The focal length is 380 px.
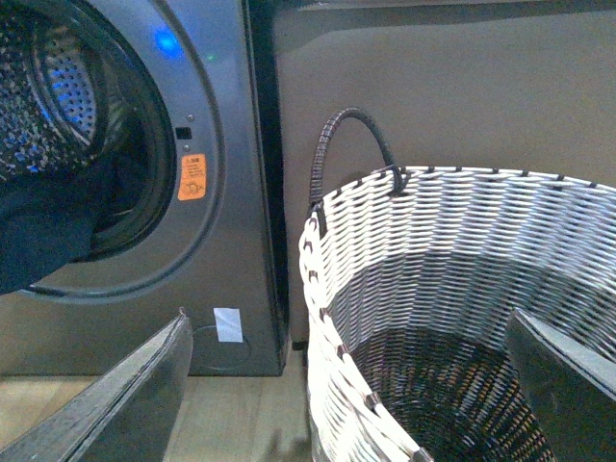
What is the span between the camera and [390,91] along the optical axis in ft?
1.221

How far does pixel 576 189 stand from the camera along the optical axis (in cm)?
37.9

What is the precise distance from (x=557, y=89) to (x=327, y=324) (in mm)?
328

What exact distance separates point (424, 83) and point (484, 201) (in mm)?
136

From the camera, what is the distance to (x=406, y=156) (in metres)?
0.418

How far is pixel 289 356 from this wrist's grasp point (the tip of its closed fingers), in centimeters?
57.0

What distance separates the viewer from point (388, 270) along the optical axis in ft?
1.425

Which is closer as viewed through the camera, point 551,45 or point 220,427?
point 551,45

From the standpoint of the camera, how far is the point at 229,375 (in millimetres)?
618

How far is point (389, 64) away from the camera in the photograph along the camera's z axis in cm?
35.9

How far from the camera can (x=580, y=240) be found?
399mm

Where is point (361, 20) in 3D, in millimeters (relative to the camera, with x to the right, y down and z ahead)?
(48, -193, 342)

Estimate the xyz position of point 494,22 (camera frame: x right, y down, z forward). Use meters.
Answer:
(0.165, -0.190, 0.337)

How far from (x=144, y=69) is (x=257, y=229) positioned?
21.2cm

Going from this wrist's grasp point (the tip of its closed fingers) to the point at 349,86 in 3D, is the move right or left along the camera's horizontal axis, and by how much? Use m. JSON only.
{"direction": "right", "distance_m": 0.032}

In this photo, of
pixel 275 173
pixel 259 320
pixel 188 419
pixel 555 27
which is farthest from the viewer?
pixel 188 419

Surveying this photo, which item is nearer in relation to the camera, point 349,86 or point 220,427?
point 349,86

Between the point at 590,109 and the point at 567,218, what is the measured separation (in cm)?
10.9

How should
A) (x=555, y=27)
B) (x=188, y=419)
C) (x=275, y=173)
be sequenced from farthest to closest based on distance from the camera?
(x=188, y=419) > (x=275, y=173) > (x=555, y=27)

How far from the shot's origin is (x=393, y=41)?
348mm

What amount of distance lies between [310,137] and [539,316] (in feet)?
1.120

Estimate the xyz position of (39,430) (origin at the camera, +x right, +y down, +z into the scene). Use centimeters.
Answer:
(-4.4, 3.2, 6.2)

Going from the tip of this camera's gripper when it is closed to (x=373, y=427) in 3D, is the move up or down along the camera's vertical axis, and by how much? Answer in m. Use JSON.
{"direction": "down", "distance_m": 0.067}

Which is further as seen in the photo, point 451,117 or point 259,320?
point 259,320

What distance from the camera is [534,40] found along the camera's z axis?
13.48 inches

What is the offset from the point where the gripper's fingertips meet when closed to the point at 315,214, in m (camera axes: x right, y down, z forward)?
(-0.002, -0.042, 0.246)

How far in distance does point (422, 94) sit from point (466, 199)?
11.6 cm
